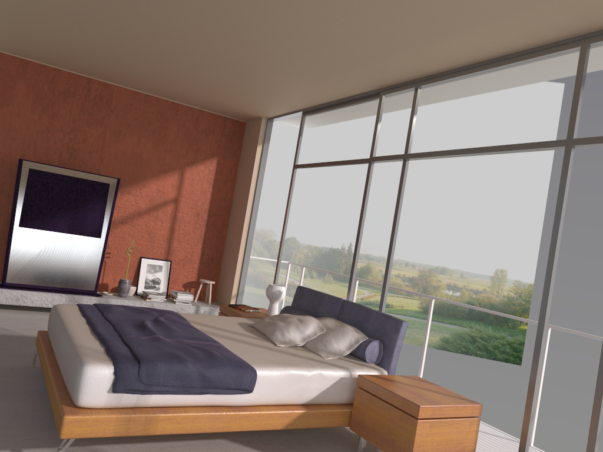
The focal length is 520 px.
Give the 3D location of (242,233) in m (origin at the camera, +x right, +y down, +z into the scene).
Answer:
(-0.88, 0.12, 7.73)

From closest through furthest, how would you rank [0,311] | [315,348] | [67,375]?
[67,375], [315,348], [0,311]

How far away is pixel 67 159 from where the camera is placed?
701cm

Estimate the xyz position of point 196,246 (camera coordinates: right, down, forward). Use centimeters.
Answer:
(-161, 32, 799)

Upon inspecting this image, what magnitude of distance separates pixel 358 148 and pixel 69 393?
22419mm

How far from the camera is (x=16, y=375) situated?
4.13 meters

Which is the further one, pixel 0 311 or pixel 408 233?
pixel 408 233

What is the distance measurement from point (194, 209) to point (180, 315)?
11.2 feet

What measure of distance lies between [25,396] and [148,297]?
136 inches

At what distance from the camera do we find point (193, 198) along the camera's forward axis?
26.0ft

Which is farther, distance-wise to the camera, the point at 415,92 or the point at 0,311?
the point at 0,311

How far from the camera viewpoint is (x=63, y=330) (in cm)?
359

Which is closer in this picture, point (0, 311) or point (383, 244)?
point (0, 311)

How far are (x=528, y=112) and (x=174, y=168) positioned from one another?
2030 cm

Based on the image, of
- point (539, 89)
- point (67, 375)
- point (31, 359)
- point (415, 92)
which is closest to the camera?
point (67, 375)

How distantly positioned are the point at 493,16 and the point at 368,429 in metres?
2.93

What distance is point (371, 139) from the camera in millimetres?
24484

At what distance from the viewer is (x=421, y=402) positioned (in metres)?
3.22

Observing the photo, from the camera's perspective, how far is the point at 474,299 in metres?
23.4

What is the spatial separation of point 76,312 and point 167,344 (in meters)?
1.16

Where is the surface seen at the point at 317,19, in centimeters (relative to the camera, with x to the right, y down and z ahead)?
(12, -162, 408)

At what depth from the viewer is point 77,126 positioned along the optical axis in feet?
23.1

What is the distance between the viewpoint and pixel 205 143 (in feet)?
26.1
